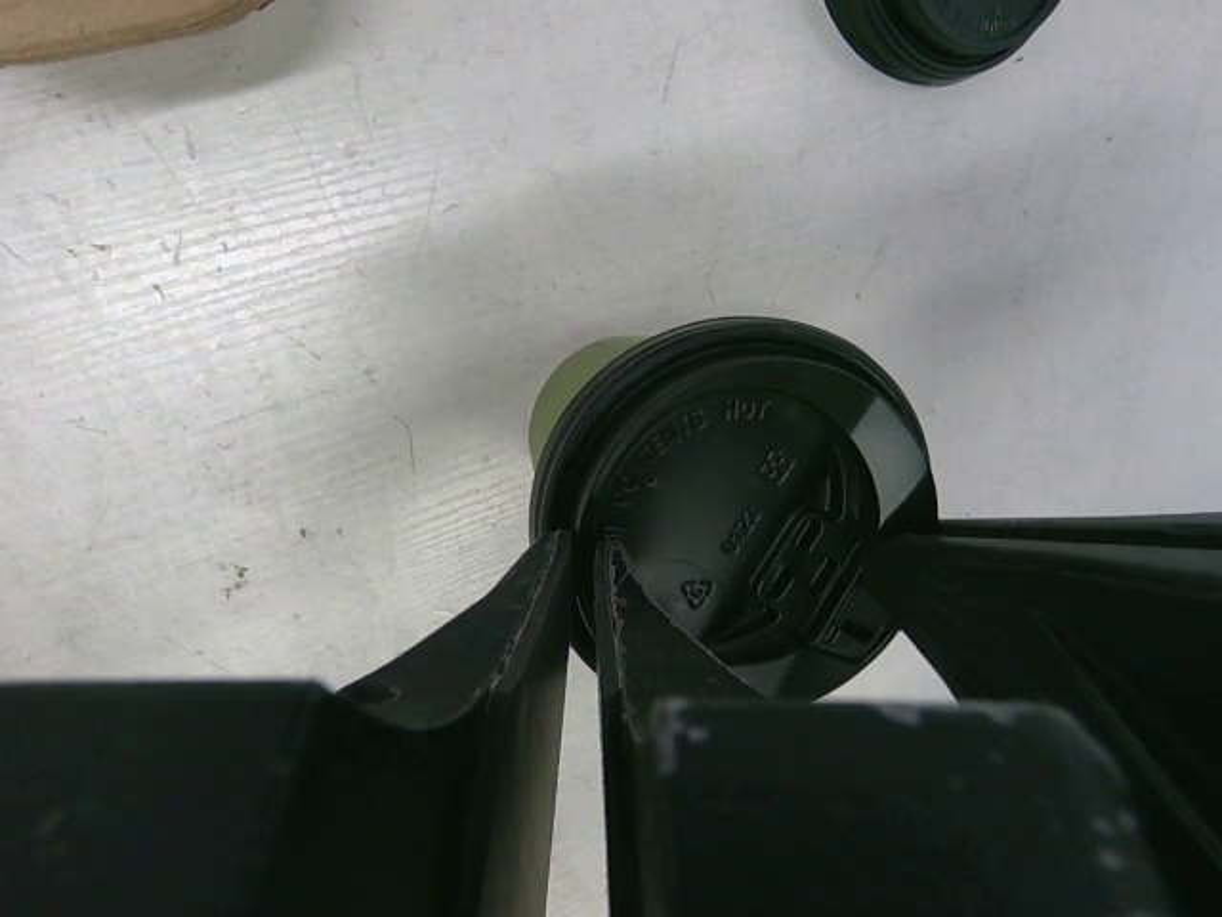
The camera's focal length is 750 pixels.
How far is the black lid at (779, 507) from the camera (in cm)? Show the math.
Physical size ≈ 8.2 cm
Endpoints: (539, 468), (914, 530)
Size in the image = sqrt((914 - 539)^2 + (530 - 468)^2) = 380 px
Depth = focal length * physical size / size in the image = 750 * 8.2 / 380 = 16.2 cm
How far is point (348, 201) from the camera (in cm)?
22.6
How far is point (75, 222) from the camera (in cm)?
20.9
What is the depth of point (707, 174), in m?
0.251
